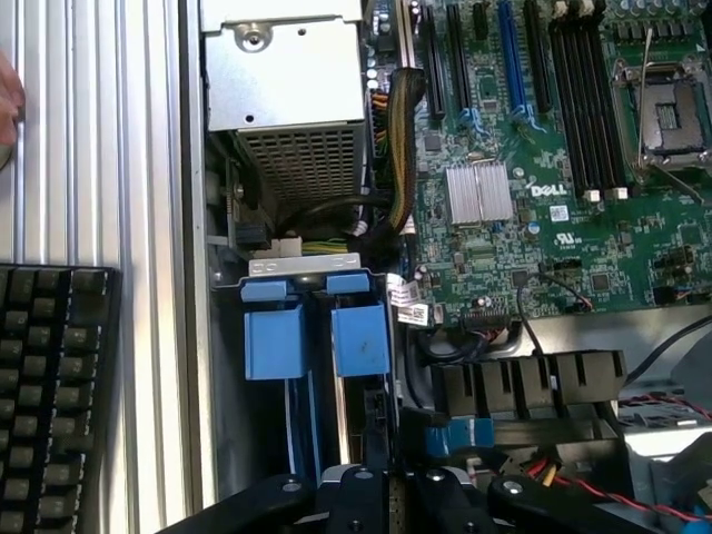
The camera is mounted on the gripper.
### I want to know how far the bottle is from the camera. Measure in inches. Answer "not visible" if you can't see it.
not visible

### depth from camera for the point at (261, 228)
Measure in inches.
7.5 inches

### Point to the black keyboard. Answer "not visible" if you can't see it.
(51, 388)

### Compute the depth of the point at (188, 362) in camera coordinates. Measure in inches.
6.1 inches

